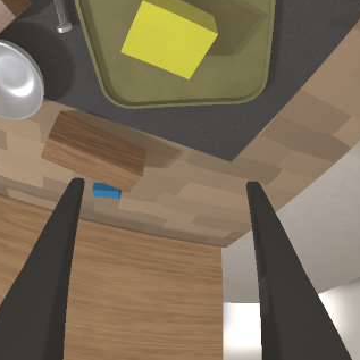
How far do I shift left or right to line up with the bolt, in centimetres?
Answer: 10.4 centimeters to the left.
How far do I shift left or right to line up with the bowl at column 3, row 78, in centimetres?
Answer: 20.7 centimeters to the left.
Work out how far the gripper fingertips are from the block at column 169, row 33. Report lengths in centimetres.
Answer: 13.8 centimeters.
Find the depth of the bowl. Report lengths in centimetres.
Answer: 30.1 centimeters.
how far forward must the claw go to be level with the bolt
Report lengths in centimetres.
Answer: 17.9 centimeters.
